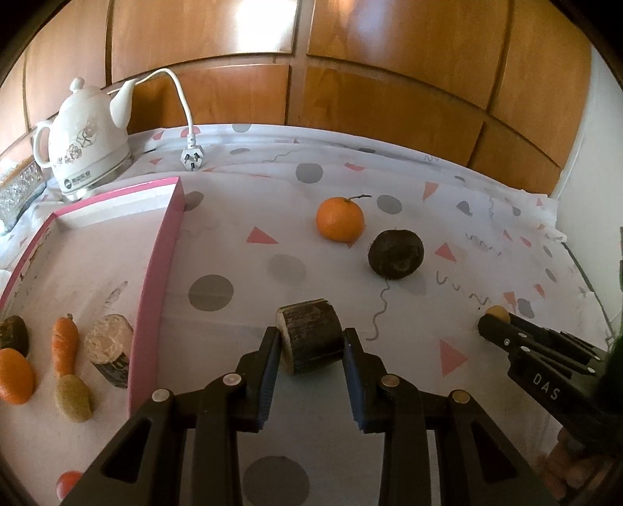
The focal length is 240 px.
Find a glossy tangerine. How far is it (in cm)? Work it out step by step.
Position in the image: (340, 219)
Edge pixels: (317, 211), (364, 221)
Size in the image = √((364 - 317)² + (221 - 211)²) = 48 px
Real size ≈ 4.0 cm
Distance = focal length · real size / size in the image = 240 · 4.0 / 48 = 20.0 cm
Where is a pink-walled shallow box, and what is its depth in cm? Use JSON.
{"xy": [156, 273], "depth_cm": 12.3}
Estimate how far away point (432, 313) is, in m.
0.162
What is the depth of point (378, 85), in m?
0.304
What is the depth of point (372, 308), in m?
0.157
